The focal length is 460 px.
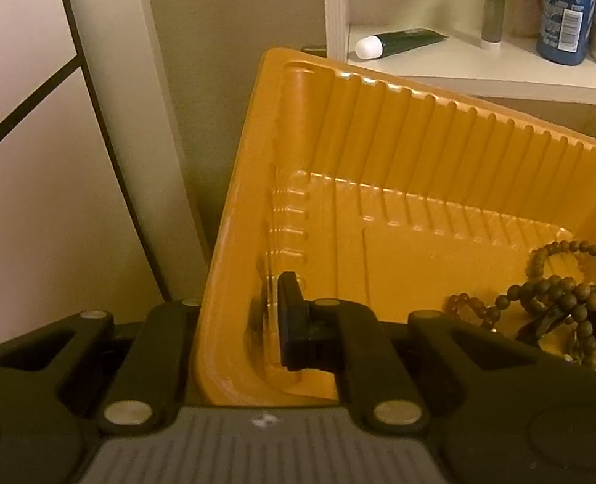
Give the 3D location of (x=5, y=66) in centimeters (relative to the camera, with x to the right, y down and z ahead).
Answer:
(-19.2, -10.9, 24.1)

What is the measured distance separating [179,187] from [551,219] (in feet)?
1.099

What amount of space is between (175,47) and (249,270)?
0.315 metres

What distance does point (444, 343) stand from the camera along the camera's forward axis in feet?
0.269

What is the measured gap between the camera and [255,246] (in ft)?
0.446

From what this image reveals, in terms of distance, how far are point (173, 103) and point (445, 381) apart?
0.401 meters

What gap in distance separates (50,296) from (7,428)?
30.4 cm

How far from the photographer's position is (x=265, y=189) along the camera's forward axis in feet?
0.520

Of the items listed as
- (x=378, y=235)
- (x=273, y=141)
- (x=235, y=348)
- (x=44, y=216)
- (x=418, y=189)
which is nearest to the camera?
(x=235, y=348)

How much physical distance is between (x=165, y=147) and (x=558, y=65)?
0.342m

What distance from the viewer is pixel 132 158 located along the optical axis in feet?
1.354

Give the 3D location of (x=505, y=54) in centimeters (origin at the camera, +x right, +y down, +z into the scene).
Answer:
(15.6, -13.1, 29.4)

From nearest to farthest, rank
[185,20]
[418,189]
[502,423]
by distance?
1. [502,423]
2. [418,189]
3. [185,20]

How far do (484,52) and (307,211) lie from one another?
0.186 metres

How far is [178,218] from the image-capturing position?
0.470 metres

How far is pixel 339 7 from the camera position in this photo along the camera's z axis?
9.71 inches

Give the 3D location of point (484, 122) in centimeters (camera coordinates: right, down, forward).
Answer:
(11.4, -6.8, 25.5)

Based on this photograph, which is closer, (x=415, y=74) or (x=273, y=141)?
(x=273, y=141)

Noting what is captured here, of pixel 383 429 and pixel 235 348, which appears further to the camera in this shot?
pixel 235 348

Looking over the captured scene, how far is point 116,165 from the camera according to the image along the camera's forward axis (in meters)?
0.414

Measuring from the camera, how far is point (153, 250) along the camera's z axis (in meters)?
0.505

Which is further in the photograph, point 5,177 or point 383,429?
point 5,177

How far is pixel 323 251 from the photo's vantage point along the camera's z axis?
0.230 m
